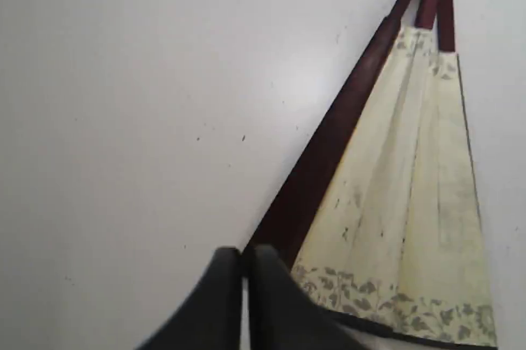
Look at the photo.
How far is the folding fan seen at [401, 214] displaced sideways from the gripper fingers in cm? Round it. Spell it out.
right ten centimetres
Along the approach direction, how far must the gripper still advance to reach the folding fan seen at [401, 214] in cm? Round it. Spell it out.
sixteen centimetres
